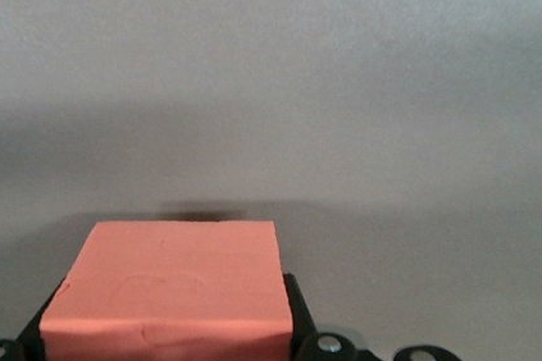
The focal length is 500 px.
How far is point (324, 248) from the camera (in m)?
0.205
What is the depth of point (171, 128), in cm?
20.2
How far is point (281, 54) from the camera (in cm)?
19.6
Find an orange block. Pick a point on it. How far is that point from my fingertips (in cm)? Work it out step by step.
Where the fingertips would meet: pixel (179, 293), depth ≈ 16.4 cm
Orange block: pixel (167, 321), depth ≈ 12.3 cm
Ahead = object depth - fingertip depth = 12.3 - 16.4 = -4.1 cm
Right of the fingertips ≈ 0.0 cm
Down from the fingertips ≈ -0.8 cm
Distance = √(ahead² + right² + down²) = √((-4.1)² + 0.0² + (-0.8)²) = 4.2 cm
